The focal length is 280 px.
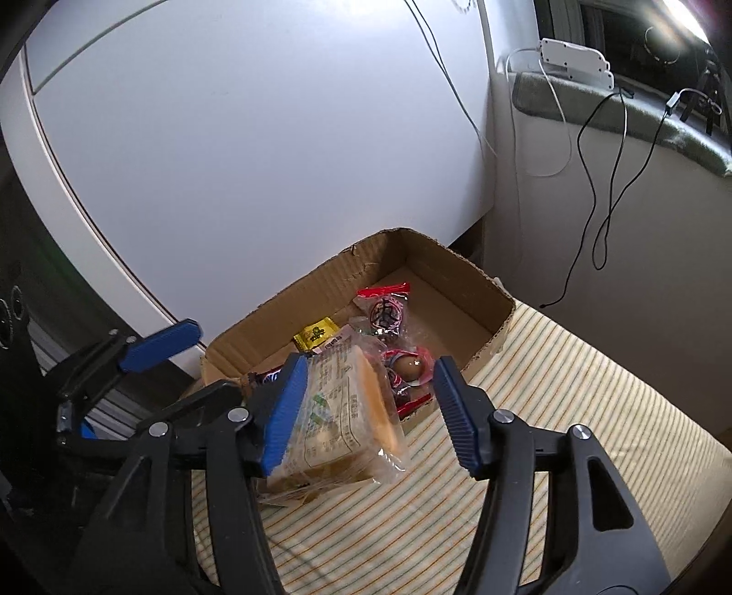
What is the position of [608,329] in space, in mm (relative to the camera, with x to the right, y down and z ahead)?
(538, 89, 456)

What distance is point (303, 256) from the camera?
34.1cm

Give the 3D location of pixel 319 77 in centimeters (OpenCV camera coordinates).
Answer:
(-5.1, -22.3, 23.2)

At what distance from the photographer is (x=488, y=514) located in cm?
4.1

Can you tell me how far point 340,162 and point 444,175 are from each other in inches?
8.31

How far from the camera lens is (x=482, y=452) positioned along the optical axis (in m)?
0.06

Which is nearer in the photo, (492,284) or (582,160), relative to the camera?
(492,284)

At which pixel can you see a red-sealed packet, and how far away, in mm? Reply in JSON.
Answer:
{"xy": [387, 309], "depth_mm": 260}

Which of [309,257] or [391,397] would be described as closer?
[391,397]

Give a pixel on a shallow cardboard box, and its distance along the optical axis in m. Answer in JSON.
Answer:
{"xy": [439, 261], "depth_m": 0.281}

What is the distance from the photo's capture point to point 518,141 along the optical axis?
0.43 meters

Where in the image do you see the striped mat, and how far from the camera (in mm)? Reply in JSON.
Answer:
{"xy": [572, 412], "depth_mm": 182}

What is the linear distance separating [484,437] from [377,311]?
7.83 inches

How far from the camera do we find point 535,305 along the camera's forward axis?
0.63 metres

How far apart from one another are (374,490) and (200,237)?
0.927 ft

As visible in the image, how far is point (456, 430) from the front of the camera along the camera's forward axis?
0.08 meters

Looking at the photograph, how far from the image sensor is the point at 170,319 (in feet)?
0.84

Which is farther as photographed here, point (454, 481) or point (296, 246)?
point (296, 246)

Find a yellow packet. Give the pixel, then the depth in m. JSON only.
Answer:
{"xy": [316, 334], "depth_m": 0.291}

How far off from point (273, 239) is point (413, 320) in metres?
0.18

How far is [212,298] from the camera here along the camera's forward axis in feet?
0.93
